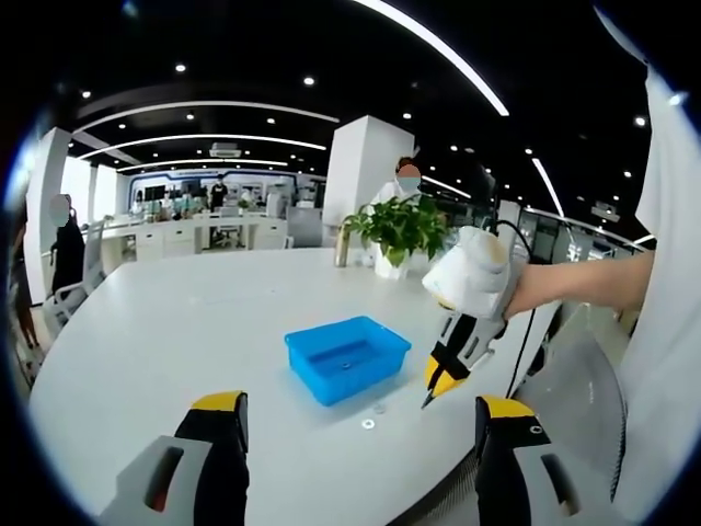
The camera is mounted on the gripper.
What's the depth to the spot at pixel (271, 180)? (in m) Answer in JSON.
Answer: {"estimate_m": 4.788}
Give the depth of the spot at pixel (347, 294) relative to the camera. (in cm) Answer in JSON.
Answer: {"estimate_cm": 68.7}
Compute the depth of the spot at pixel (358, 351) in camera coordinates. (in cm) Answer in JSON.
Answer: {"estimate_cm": 41.7}
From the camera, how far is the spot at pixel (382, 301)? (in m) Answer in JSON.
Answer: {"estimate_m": 0.670}
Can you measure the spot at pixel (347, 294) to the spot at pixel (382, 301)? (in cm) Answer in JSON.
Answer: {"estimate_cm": 10.7}
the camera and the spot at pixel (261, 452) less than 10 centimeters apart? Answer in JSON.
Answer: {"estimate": false}
